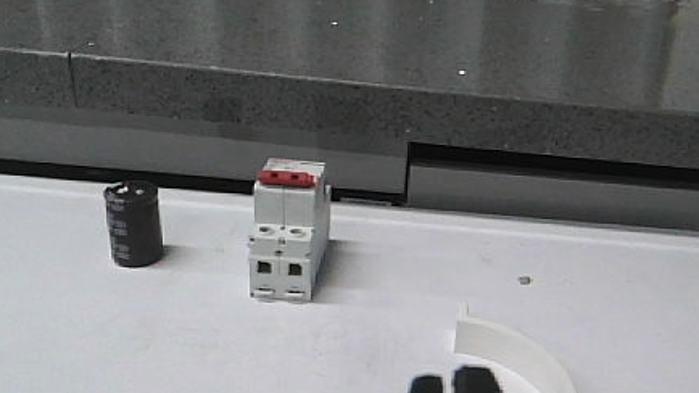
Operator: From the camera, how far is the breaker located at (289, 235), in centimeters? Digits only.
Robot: 45.3
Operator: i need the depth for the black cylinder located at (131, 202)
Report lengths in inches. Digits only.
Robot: 18.3
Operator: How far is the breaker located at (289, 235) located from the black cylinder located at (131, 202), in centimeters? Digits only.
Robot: 9.7
